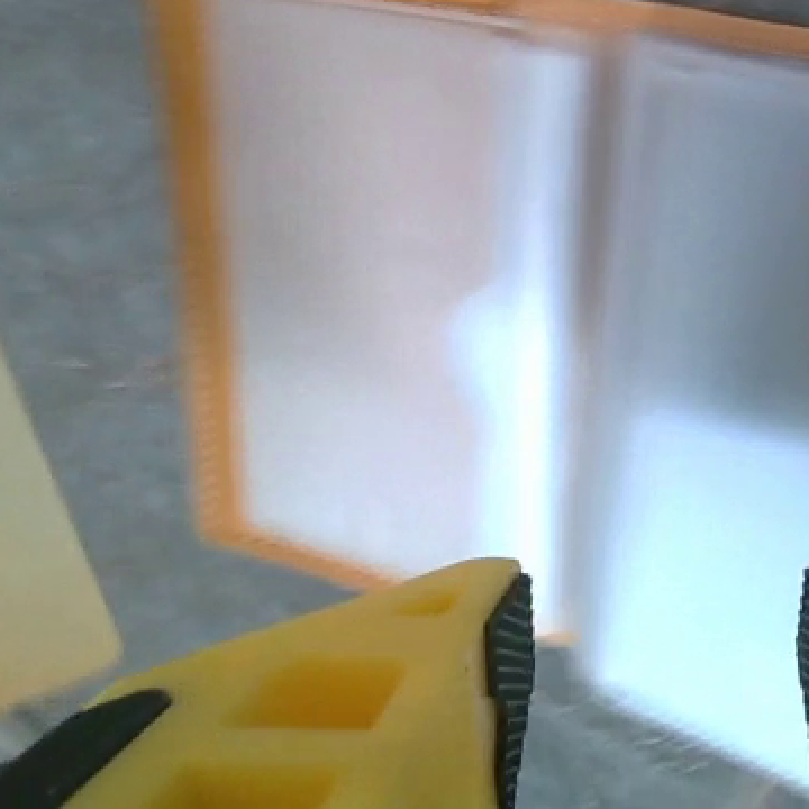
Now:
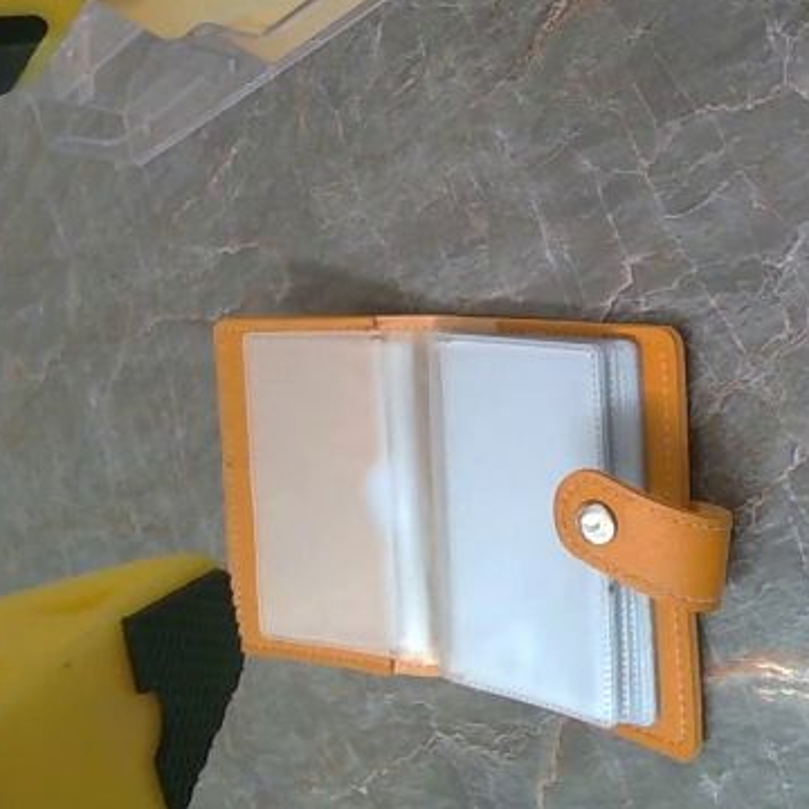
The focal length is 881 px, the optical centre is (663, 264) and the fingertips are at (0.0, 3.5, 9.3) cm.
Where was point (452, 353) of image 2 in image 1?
[698, 95]
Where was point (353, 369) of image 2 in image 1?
[448, 90]
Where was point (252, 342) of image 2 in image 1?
[221, 4]
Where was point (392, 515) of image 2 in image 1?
[505, 387]
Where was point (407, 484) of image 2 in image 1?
[547, 336]
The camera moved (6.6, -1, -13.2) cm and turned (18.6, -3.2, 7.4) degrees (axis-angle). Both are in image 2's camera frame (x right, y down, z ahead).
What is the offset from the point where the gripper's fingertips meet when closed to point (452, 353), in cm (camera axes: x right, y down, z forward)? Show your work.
In image 1: (698, 95)
Lens distortion: small
With the camera's turn undone = (698, 95) rotated by (-18.6, 3.2, -7.4) degrees = (744, 377)
Parallax in x = 744 - 452 = 292 px
Pixels from centre = 744 - 663 = 81 px
Depth = (focal length * move right - pixels from centre * move ahead) / parallax = (881 * 6.6 - 81 * (-13.2)) / 292 = (5814.6 - (-1069.2)) / 292 = 6883.8 / 292 = 23.6 cm
Right of the camera = (x - centre x) * depth / focal length = (452 - 663) * 23.6 / 881 = -5.7 cm
Down from the camera = (y - centre y) * depth / focal length = (353 - 264) * 23.6 / 881 = 2.4 cm
From the fingertips = (right, down, depth) - fingertips = (-5.7, 2.4, 23.6) - (0.0, 3.5, 9.3) = (-5.7, -1.1, 14.3) cm
Would closing now pinch that exact spot? no
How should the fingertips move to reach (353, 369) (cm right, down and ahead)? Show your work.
In image 1: (448, 90)
Lens distortion: small
With the camera's turn undone = (448, 90) rotated by (-18.6, 3.2, -7.4) degrees = (499, 404)
Parallax in x = 499 - 353 = 146 px
Pixels from centre = 499 - 663 = -164 px
Depth = (focal length * move right - pixels from centre * move ahead) / parallax = (881 * 6.6 - (-164) * (-13.2)) / 146 = (5814.6 - 2164.8) / 146 = 3649.8 / 146 = 25.0 cm
Right of the camera = (x - centre x) * depth / focal length = (353 - 663) * 25.0 / 881 = -8.8 cm
Down from the camera = (y - centre y) * depth / focal length = (369 - 264) * 25.0 / 881 = 3.0 cm
From the fingertips = (right, down, depth) - fingertips = (-8.8, 3.0, 25.0) - (0.0, 3.5, 9.3) = (-8.8, -0.5, 15.7) cm
Would closing now pinch that exact spot? no
